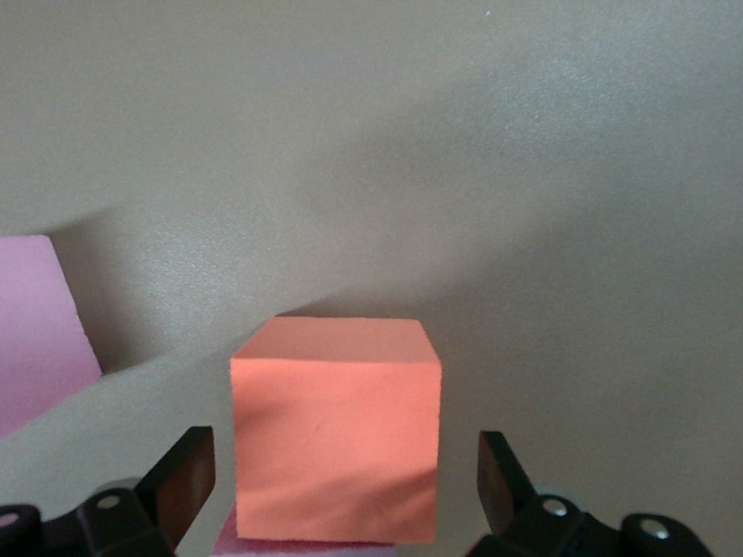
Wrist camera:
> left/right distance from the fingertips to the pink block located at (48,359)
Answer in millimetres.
112 millimetres to the left
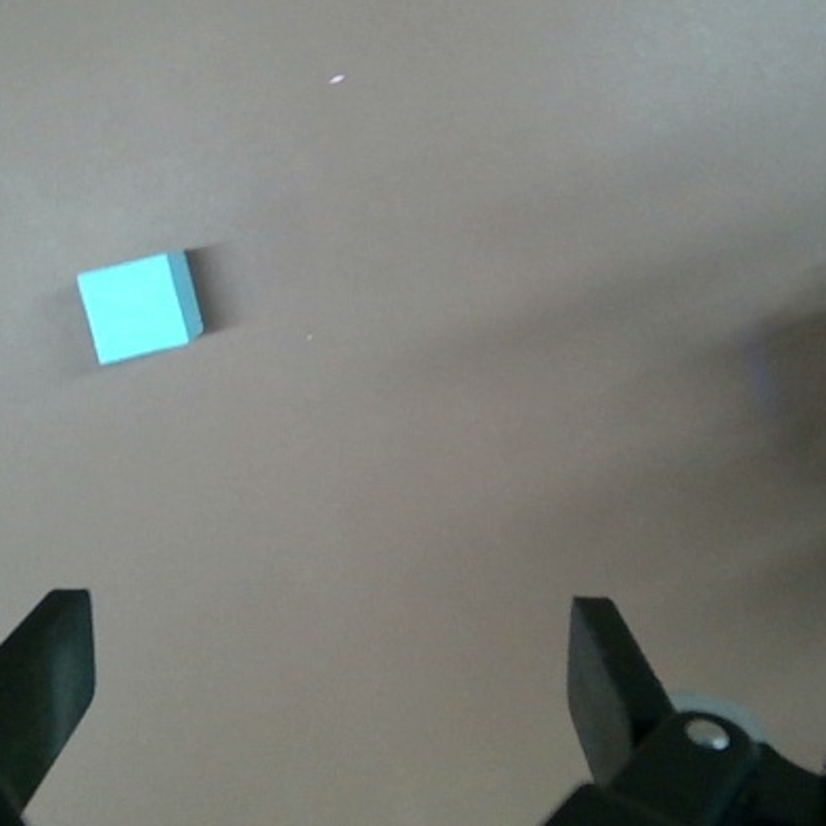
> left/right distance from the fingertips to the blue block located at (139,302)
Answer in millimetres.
146 millimetres to the left
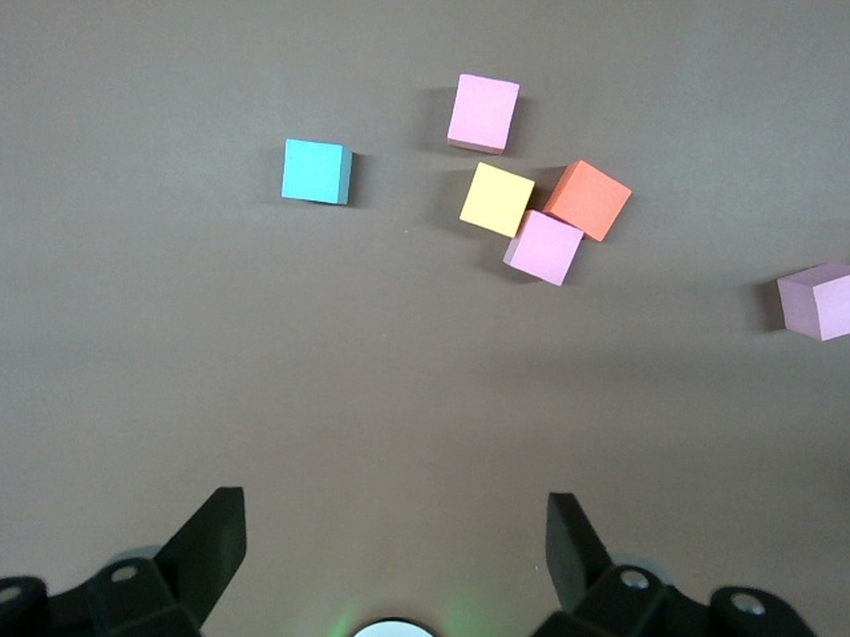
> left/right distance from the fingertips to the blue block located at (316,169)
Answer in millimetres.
107 millimetres to the left
